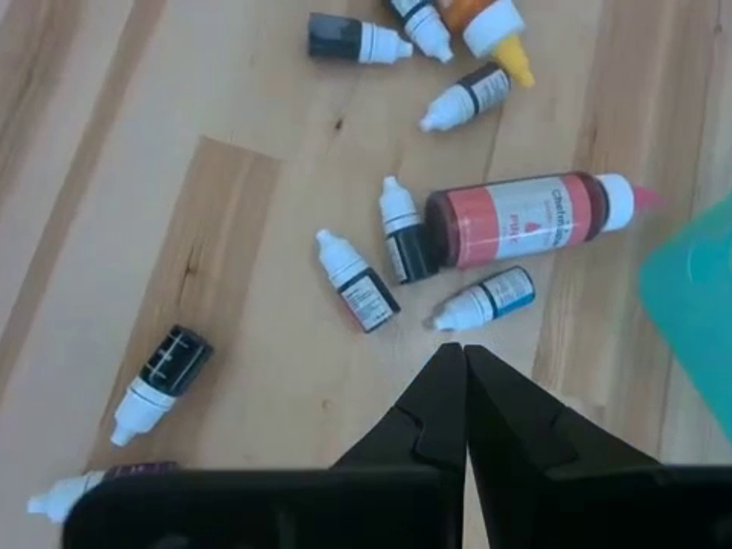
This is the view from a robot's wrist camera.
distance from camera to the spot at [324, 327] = 0.224 meters
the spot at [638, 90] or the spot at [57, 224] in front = the spot at [57, 224]
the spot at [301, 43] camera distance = 0.240 meters
